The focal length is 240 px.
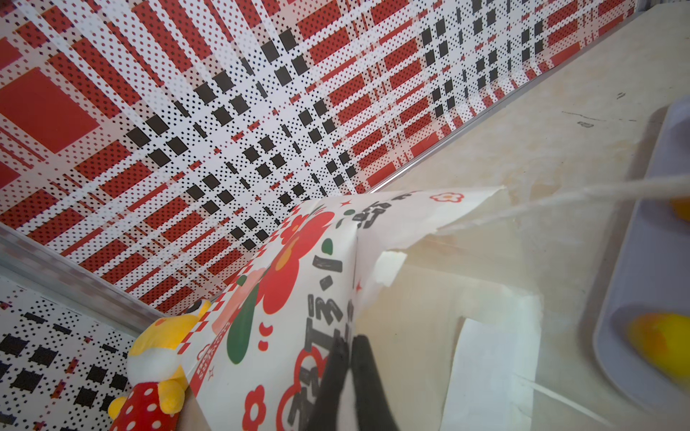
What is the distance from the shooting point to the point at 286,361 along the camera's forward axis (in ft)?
0.385

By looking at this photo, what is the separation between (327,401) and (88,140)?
17.83 inches

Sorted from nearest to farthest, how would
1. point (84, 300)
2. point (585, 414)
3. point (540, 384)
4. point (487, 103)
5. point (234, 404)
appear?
point (234, 404) → point (585, 414) → point (540, 384) → point (84, 300) → point (487, 103)

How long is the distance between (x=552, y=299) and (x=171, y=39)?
1.686ft

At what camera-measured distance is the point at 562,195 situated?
298 millimetres

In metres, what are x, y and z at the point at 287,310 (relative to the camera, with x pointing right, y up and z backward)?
(-0.033, -0.048, -0.128)

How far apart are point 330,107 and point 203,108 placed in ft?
0.646

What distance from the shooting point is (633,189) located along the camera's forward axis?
0.873 feet

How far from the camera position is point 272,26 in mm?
341

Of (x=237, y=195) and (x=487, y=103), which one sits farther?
(x=487, y=103)

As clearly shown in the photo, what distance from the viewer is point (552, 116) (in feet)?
1.315

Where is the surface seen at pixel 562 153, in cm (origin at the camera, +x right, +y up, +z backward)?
(29.9, 7.9, -34.2)

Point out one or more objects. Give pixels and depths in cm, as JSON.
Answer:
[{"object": "white paper bag", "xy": [299, 299], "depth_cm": 12.7}]

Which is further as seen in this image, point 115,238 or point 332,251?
point 115,238

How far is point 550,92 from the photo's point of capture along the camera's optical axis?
447 mm

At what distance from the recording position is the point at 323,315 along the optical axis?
0.115 meters

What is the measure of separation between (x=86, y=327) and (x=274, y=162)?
14.94 inches

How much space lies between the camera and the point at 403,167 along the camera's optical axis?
0.514m
